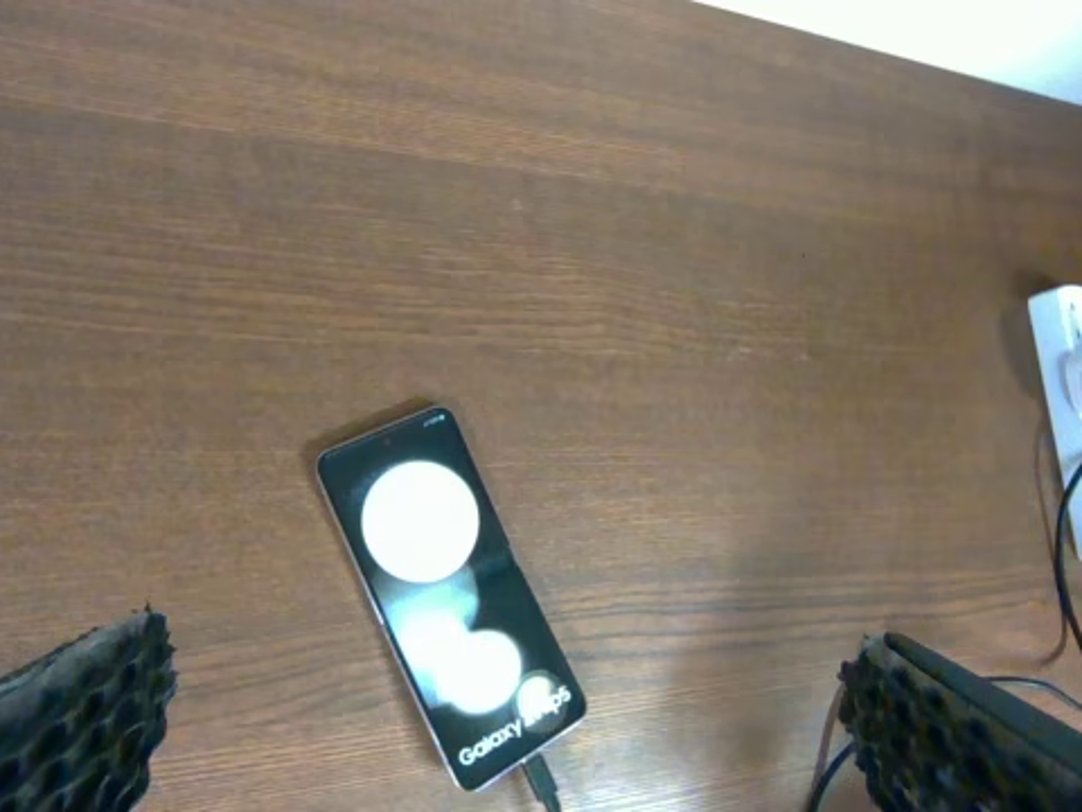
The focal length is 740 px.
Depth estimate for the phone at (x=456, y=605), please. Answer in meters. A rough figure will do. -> 0.34 m
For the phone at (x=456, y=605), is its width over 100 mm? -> No
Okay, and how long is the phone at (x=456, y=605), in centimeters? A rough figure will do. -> 16 cm
